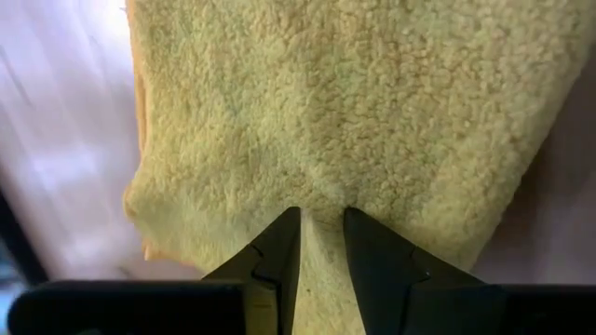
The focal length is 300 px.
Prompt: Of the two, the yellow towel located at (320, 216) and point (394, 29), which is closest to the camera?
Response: Point (394, 29)

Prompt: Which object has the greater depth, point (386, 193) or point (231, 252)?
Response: Point (231, 252)

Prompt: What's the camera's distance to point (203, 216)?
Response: 14.1 centimeters

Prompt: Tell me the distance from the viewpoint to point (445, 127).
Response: 8.7 centimeters

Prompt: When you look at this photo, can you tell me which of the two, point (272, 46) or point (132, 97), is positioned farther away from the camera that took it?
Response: Point (132, 97)

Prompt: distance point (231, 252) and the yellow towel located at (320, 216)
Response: 5.3 centimeters

